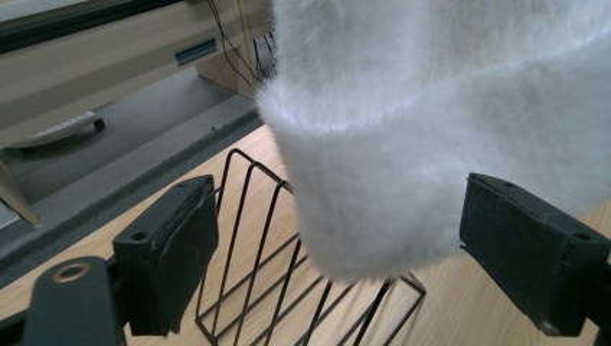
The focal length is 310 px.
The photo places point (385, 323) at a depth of 31.8 cm.
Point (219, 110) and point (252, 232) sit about 144.3 cm from each other.
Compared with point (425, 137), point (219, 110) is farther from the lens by 159.0 cm.
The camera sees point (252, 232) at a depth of 40.9 cm.
